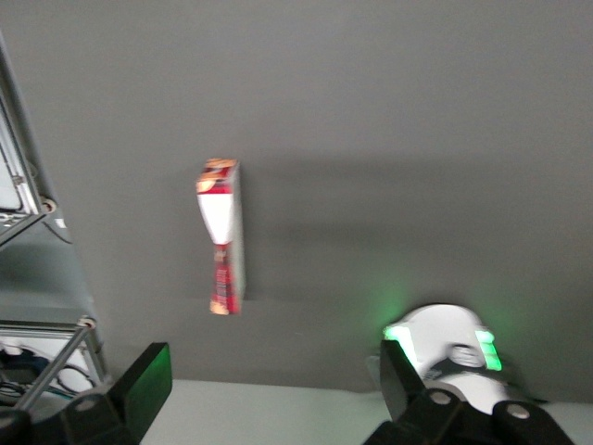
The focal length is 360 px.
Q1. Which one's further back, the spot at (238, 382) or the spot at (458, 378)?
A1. the spot at (238, 382)

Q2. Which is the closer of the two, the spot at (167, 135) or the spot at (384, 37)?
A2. the spot at (384, 37)

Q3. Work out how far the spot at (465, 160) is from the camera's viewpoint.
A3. 52.6 centimeters

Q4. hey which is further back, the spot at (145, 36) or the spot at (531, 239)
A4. the spot at (531, 239)

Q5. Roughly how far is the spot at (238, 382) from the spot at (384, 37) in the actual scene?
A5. 72.4 centimeters

